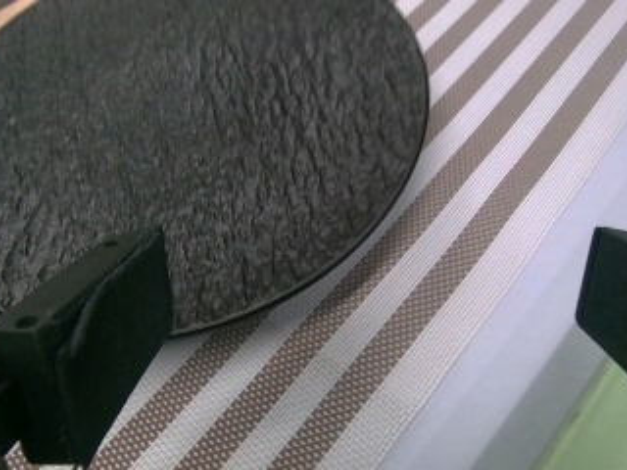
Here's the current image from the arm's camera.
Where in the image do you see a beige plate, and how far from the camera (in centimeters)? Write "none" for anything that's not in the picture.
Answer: none
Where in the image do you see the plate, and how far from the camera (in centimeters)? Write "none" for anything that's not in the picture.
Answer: 179,147, 18.5 centimetres
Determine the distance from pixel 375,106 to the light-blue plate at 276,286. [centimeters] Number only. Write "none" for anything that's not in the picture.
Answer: none
